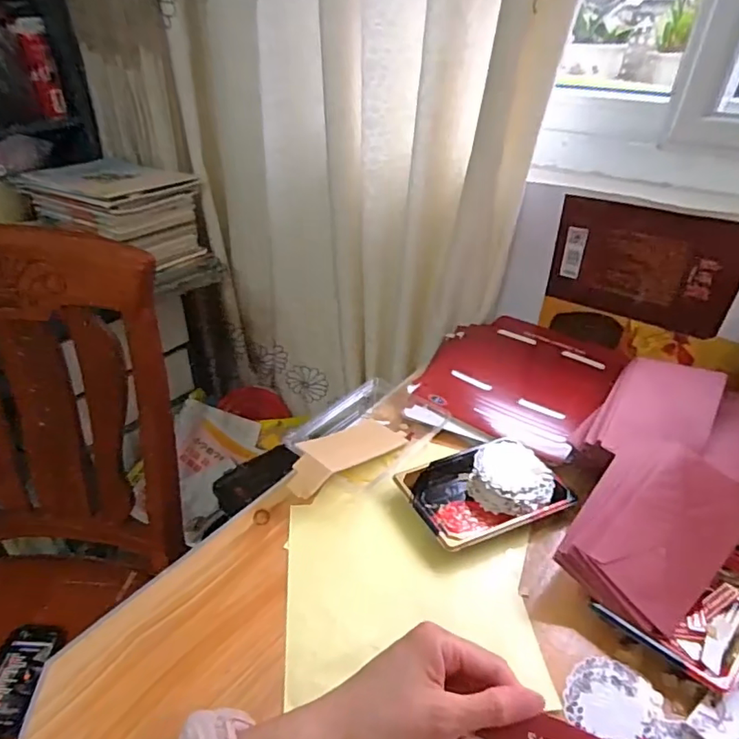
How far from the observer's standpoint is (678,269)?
2.493ft

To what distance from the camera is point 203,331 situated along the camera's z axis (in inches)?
50.01

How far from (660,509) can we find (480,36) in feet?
2.016

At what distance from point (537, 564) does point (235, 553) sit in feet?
0.977

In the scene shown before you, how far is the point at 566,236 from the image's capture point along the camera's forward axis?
0.816m

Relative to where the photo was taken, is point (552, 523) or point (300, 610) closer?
point (300, 610)

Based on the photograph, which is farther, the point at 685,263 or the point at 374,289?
the point at 374,289

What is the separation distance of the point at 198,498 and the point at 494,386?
31.65 inches

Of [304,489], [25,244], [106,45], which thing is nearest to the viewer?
[304,489]

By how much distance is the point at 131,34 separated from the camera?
1.052 m

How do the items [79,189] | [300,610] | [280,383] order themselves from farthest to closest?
[280,383] → [79,189] → [300,610]

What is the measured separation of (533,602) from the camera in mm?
487

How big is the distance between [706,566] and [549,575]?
130 millimetres

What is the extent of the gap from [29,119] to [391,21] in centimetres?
74.5

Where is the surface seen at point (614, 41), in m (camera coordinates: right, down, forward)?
(0.471, -0.632, 1.168)

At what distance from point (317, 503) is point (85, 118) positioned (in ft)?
3.401

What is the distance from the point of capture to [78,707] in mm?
381

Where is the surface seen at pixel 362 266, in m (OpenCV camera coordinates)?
(-0.017, -0.176, 0.973)

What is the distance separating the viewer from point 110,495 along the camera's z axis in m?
0.806

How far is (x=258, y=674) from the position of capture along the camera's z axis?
0.418m

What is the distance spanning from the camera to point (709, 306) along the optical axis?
2.479ft

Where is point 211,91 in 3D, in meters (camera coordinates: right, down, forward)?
(-0.301, -0.511, 1.040)
